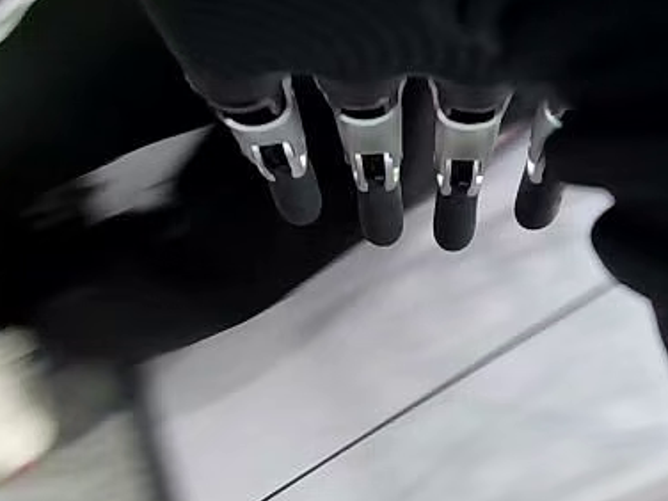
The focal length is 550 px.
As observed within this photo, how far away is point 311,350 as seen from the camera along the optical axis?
754 millimetres

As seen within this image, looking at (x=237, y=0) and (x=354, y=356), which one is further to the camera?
(x=354, y=356)

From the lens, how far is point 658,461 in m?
0.504

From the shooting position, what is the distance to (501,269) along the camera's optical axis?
64.6cm

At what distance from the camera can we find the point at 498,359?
619 millimetres

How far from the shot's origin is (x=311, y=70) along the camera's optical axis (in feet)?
0.285

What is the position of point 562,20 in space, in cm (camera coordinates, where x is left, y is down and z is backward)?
(-2.3, -2.3, -5.6)

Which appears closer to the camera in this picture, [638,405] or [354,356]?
[638,405]

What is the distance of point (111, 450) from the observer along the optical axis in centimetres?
85.0

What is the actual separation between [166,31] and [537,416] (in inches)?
23.29

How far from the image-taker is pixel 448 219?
16.7 centimetres

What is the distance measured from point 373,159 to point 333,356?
602 mm

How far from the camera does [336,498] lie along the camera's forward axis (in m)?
0.682

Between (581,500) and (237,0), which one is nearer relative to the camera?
(237,0)

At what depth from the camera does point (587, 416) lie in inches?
21.69

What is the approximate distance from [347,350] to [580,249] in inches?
12.64

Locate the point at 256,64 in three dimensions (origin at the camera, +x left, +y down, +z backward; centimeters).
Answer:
(1.1, -2.7, -8.9)

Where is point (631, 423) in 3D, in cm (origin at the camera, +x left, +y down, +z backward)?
(-31.2, 18.2, -52.7)

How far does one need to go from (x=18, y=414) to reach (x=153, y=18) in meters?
0.750

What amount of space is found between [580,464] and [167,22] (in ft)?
1.963

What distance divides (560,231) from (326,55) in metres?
0.600

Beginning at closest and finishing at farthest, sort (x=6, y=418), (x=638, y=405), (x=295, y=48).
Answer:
1. (x=295, y=48)
2. (x=638, y=405)
3. (x=6, y=418)

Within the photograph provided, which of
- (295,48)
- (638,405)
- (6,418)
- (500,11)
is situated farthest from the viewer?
(6,418)
